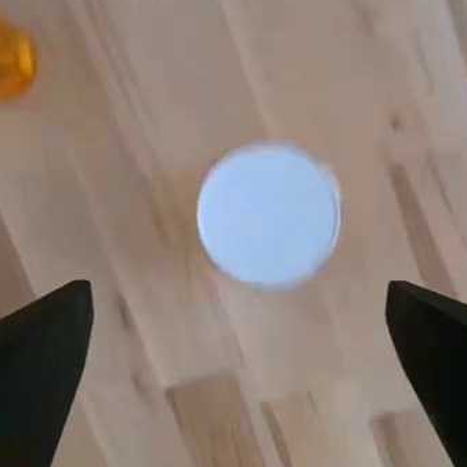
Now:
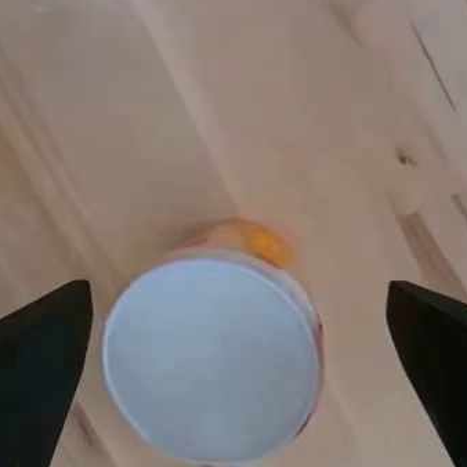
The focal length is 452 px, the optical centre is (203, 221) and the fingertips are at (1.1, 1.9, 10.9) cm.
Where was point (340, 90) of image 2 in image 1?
[356, 70]
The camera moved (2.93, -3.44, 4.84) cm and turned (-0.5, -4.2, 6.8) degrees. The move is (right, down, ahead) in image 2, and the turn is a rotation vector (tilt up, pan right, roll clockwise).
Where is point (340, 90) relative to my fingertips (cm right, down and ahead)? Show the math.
In image 1: (356, 70)
Lens distortion: small
Without the rotation = (356, 70) rotated by (0.5, 4.2, -6.8) degrees = (374, 42)
Shift in y = 42 - 90 = -48 px
Pixels from centre = 42 - 221 = -179 px
Depth = (focal length * move down - pixels from centre * move ahead) / shift = (452 * (-3.44) - (-179) * 4.84) / (-48) = (-1554.88 - (-866.36)) / (-48) = -688.52 / (-48) = 14.3 cm
Right of the camera = (x - centre x) * depth / focal length = (340 - 203) * 14.3 / 452 = 4.3 cm
Down from the camera = (y - centre y) * depth / focal length = (90 - 221) * 14.3 / 452 = -4.1 cm
From the fingertips = (right, down, depth) - fingertips = (4.3, -4.1, 14.3) - (1.1, 1.9, 10.9) = (3.2, -6.0, 3.4) cm
Between the fingers? no
